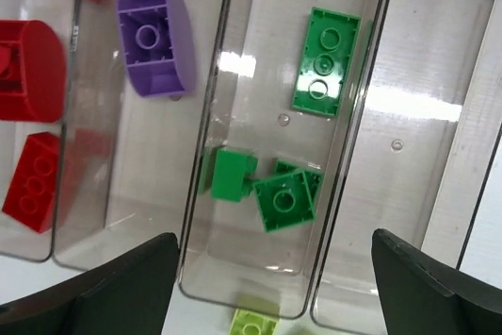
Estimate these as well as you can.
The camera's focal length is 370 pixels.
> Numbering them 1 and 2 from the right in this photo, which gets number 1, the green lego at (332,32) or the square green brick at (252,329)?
the green lego
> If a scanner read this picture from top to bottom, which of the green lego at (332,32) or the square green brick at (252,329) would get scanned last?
the square green brick
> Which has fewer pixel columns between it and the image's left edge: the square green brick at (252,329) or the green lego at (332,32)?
the square green brick
